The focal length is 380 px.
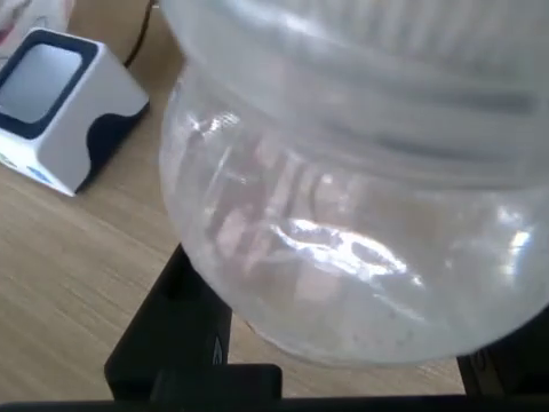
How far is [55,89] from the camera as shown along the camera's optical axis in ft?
1.018

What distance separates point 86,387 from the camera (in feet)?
0.850

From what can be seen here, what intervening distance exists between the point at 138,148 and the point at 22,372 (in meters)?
0.207

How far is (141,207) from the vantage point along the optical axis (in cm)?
33.5

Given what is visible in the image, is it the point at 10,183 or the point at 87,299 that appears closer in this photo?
the point at 87,299

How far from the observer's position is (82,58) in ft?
1.029

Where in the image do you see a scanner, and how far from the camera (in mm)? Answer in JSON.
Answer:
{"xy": [50, 103], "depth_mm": 306}

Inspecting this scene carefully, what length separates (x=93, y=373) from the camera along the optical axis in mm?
263

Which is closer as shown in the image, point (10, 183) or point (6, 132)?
point (6, 132)

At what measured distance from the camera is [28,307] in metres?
0.301

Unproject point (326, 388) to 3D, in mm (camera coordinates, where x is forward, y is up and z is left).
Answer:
(230, -113, -33)

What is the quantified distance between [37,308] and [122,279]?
69 millimetres

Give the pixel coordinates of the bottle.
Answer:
(376, 218)

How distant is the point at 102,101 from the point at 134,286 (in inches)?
6.16

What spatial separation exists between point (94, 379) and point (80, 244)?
11.5 centimetres

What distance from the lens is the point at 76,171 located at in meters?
0.325

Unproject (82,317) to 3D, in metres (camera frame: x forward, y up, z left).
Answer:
(0.288, -0.084, 0.143)

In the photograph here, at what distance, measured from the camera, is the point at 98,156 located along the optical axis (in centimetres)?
33.7
